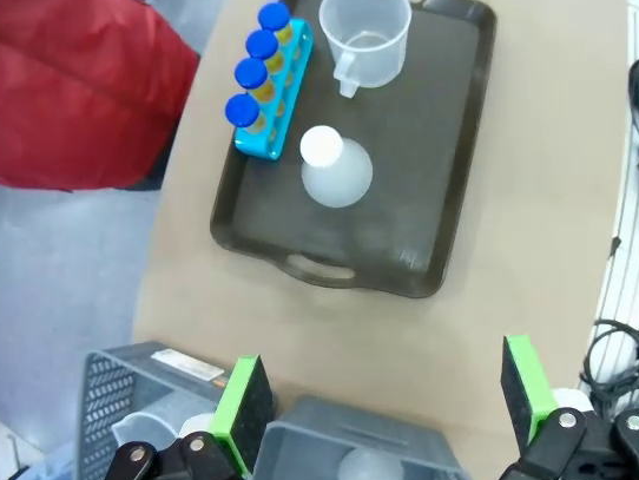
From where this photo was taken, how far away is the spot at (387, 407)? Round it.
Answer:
51 cm or so.
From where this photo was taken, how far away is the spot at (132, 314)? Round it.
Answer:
155 cm or so.
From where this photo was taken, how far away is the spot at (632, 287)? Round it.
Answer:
58 cm or so.
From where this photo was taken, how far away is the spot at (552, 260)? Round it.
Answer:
48 cm or so.
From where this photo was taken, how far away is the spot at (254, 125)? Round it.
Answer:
47 cm or so.
